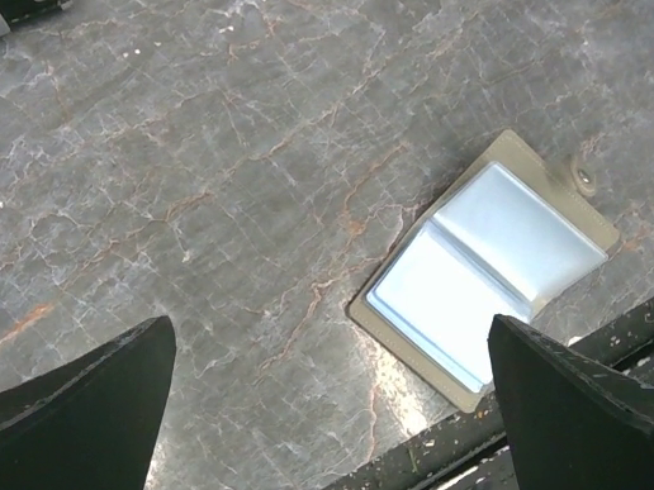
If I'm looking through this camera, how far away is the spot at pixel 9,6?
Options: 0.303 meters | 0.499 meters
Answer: 0.303 meters
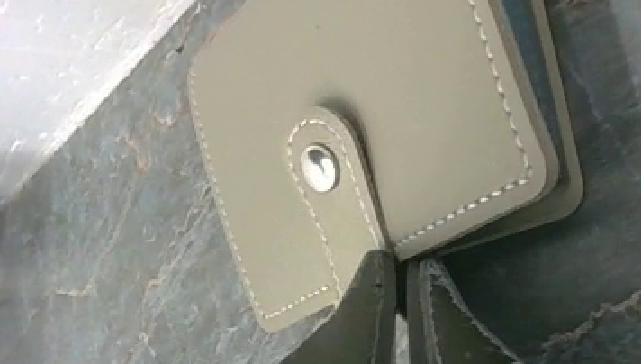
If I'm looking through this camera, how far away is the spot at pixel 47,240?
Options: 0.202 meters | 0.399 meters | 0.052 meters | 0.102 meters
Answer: 0.399 meters
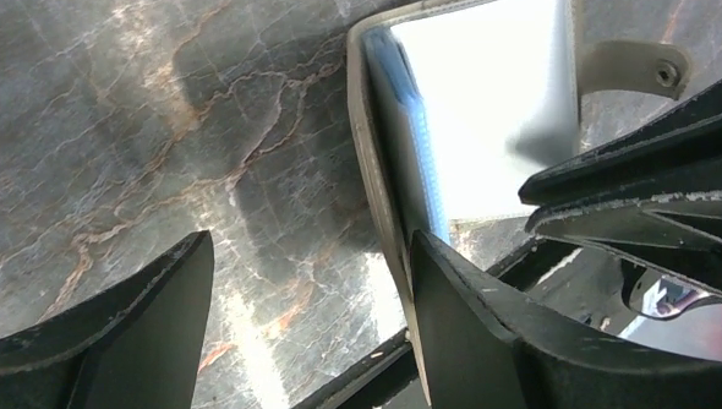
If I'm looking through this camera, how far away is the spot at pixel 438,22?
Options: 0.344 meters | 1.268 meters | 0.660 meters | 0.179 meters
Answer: 0.179 meters
